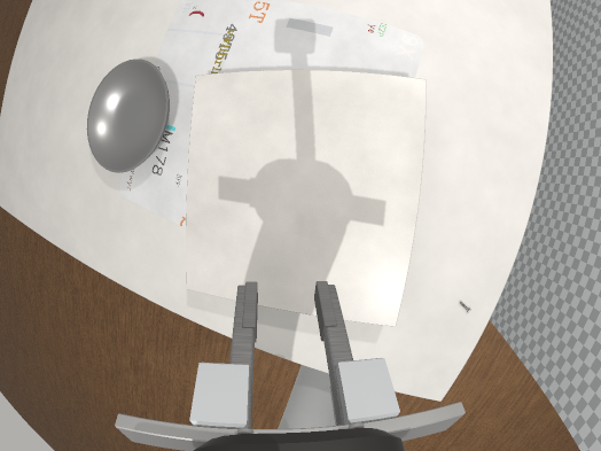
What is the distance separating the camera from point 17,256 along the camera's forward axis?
1.53 m

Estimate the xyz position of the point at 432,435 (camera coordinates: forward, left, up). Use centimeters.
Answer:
(110.9, -68.4, -103.2)

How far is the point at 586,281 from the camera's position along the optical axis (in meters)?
0.34

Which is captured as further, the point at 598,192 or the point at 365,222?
the point at 598,192

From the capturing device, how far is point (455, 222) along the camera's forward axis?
268mm

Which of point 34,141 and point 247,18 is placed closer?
point 247,18

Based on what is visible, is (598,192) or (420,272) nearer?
(420,272)

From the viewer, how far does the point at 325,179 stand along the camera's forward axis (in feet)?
0.79

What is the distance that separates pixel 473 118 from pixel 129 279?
462 millimetres

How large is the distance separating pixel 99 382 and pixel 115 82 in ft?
7.01

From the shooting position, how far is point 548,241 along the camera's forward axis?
0.49 metres

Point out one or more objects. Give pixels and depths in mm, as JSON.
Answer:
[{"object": "bowl", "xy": [127, 115], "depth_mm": 313}, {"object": "box", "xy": [305, 187], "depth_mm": 244}]

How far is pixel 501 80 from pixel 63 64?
2.059 feet

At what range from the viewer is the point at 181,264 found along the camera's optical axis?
334mm

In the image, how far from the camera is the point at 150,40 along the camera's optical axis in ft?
0.97

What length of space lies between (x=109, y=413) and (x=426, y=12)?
8.680 ft

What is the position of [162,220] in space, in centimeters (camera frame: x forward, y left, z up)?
(33.0, 16.7, 0.6)

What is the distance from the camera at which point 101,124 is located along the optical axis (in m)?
0.31
